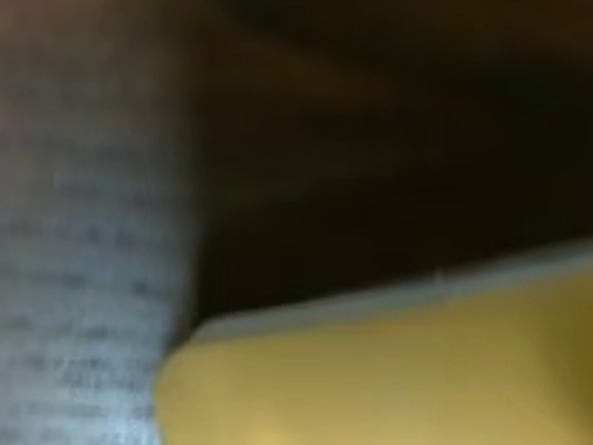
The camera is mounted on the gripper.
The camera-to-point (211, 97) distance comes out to 4.7 inches.
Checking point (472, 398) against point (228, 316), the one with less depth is point (472, 398).
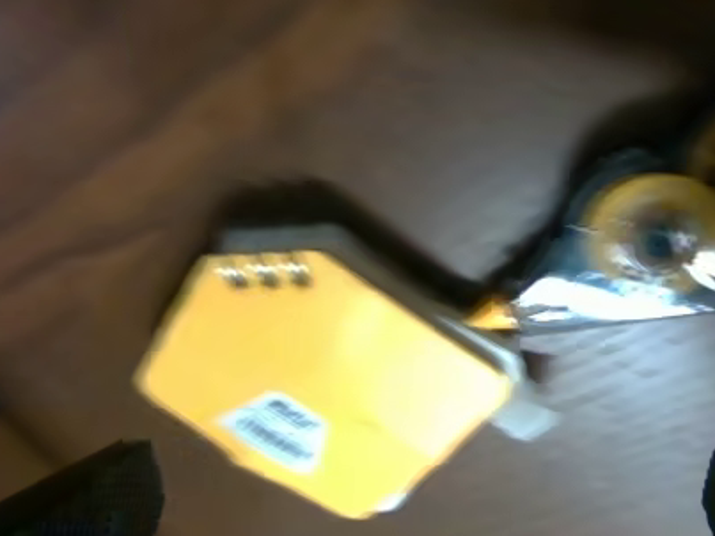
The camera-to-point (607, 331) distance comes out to 5.5 inches.
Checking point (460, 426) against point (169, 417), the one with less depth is point (460, 426).
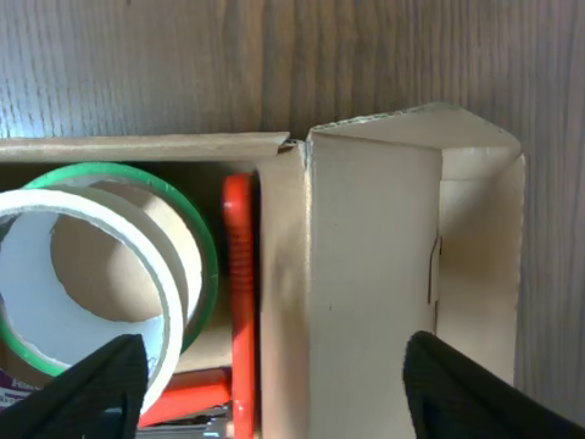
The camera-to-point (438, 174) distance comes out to 8.4 inches.
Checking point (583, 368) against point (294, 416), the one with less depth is point (294, 416).
